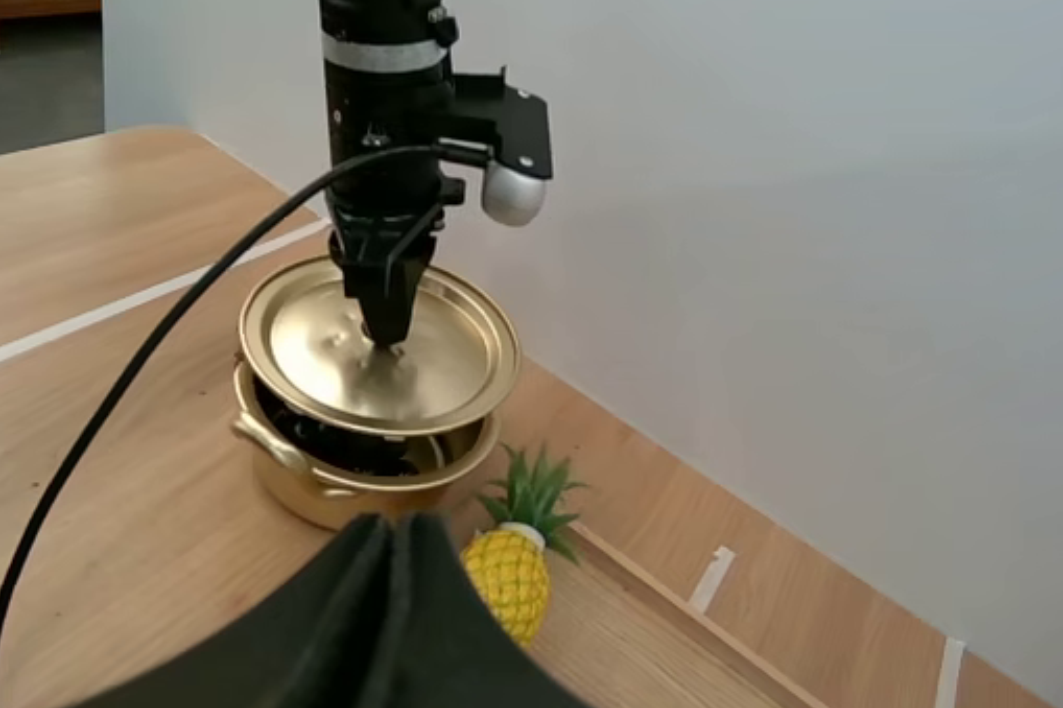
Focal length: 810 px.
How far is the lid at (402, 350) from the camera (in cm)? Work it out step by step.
Real size ≈ 16.7 cm
Edge pixels: (241, 335), (517, 362)
Size in pixels = √((517 − 241)² + (362 − 335)²) = 277 px
Depth = focal length × real size ÷ size in pixels = 810 × 16.7 ÷ 277 = 48.8 cm
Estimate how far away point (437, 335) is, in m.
0.519
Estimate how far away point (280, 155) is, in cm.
76.7
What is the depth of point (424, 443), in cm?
47.4
